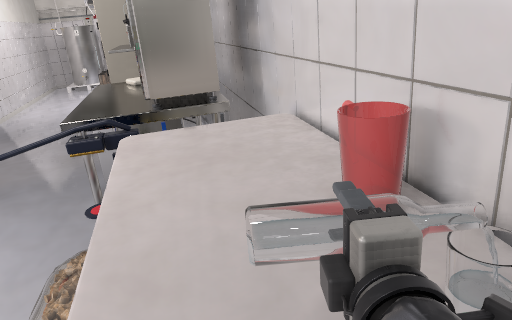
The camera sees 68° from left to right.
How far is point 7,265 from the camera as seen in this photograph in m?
2.215

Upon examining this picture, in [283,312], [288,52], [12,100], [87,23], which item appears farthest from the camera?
[87,23]

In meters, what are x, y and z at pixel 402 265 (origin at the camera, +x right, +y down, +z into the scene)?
(0.107, 0.077, 0.276)

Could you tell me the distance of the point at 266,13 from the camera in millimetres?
1556

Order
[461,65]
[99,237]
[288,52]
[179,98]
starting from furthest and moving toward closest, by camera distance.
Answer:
[179,98]
[288,52]
[99,237]
[461,65]

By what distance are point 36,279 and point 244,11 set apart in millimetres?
1809

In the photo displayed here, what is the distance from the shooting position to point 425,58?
680mm

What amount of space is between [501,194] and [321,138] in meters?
0.563

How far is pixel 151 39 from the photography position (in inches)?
61.86

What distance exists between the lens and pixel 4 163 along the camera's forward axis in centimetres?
410.6

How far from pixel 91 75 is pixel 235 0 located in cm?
793.6

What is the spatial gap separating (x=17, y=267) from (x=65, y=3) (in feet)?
29.508

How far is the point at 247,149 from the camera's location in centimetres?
105.5

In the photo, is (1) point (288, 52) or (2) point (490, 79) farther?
(1) point (288, 52)

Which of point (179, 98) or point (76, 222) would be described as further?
point (76, 222)

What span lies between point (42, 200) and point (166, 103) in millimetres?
1950

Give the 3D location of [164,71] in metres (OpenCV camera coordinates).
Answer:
(-0.393, -0.380, 1.624)

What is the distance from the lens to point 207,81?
1.683 meters

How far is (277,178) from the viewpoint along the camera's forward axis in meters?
0.846

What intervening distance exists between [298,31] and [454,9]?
700mm

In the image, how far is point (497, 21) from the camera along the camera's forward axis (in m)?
0.526

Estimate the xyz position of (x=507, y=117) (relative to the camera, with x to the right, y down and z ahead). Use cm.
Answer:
(35.7, -6.0, 53.8)
